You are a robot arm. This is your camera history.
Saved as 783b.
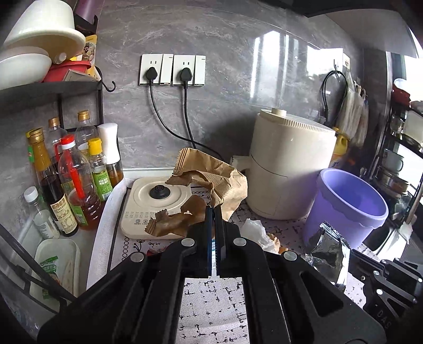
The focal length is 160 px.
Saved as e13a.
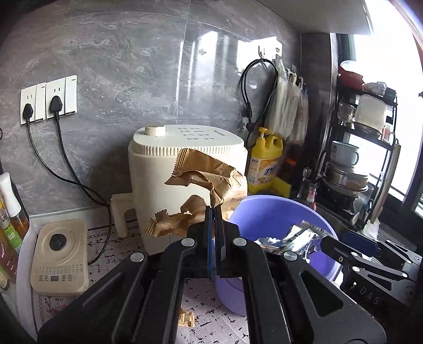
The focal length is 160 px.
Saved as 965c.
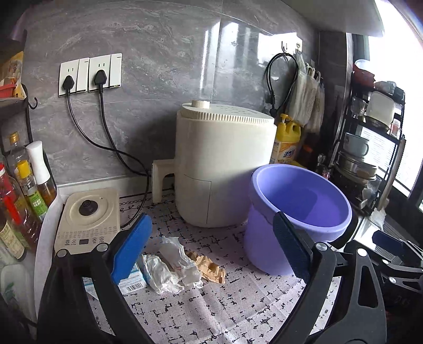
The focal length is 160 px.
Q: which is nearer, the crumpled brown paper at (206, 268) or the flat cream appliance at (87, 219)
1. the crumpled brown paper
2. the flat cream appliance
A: 1
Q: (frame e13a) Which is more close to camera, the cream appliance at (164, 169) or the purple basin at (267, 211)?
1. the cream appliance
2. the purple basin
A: 1
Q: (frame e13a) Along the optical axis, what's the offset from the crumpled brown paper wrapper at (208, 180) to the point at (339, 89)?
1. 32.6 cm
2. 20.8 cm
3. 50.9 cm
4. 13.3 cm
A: 1
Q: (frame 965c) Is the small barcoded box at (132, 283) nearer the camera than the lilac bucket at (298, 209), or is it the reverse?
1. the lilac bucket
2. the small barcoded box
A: 2
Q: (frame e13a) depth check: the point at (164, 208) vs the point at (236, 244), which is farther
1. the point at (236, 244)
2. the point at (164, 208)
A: 2
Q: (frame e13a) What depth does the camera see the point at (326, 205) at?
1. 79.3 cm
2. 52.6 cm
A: 2
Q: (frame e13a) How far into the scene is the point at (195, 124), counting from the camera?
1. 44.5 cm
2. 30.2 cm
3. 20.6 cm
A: 1
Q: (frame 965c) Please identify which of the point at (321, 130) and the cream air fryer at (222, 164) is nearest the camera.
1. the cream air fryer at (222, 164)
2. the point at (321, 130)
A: 1
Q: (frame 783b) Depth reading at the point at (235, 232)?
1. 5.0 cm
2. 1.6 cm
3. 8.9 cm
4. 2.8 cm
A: 3
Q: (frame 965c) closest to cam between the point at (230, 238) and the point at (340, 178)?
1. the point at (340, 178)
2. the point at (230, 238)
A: 2
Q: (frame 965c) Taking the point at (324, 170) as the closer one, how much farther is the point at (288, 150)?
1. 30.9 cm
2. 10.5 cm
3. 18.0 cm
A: 2
